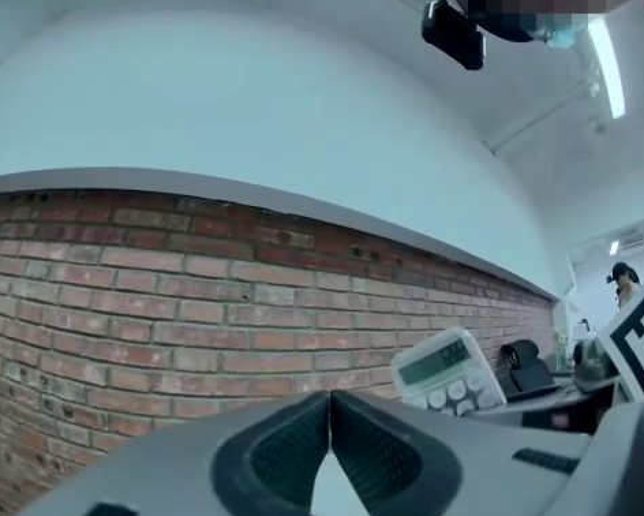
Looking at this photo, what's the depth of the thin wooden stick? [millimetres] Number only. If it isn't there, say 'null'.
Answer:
null
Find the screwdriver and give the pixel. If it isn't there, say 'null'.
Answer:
null
what's the real distance point x=382, y=156 to the calculator seen at x=446, y=370
[millimetres] Number only. If it isn't there, say 'null'.
Answer:
726
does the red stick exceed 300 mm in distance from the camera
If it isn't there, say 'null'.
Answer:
null
